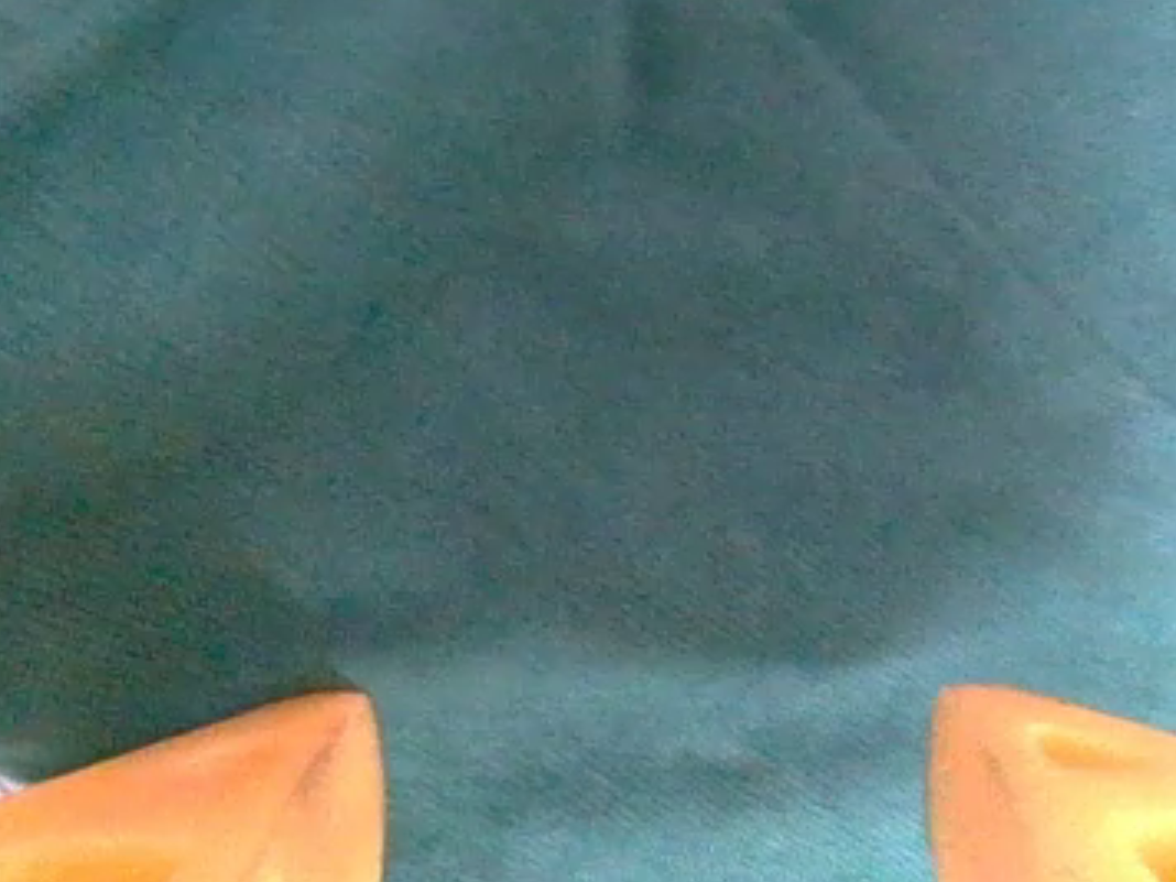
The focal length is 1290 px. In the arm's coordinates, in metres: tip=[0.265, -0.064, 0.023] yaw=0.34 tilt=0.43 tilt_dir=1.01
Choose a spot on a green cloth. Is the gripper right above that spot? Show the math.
Green cloth: pixel (662, 127)
Going straight down, the gripper lands at: (614, 685)
Error right in the image ≈ 0.004 m
Error up in the image ≈ 0.044 m
Image right, in the arm's axes = (cos(yaw), sin(yaw)) = (cos(0.34), sin(0.34)) = (0.943, 0.333)
Image up, in the arm's axes = (-sin(yaw), cos(yaw)) = (-0.333, 0.943)
Move = error right × image right + error up × image up = 0.004 × (0.943, 0.333) + 0.044 × (-0.333, 0.943) = (-0.011, 0.043) m
Target = tip + move = (0.265, -0.064) + (-0.011, 0.043) = (0.254, -0.021) m
Length of the move = √((-0.011)² + 0.043²) = 0.044 m
Lined up (within 0.02 m)? 0.044 ≥ 0.02, so no
